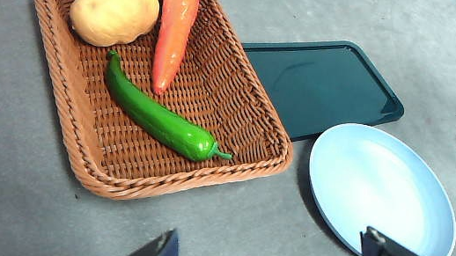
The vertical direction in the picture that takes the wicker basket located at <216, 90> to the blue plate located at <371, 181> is down.
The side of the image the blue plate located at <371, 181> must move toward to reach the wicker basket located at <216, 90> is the left.
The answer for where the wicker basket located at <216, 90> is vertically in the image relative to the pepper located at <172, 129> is up.
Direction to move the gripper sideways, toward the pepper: left.
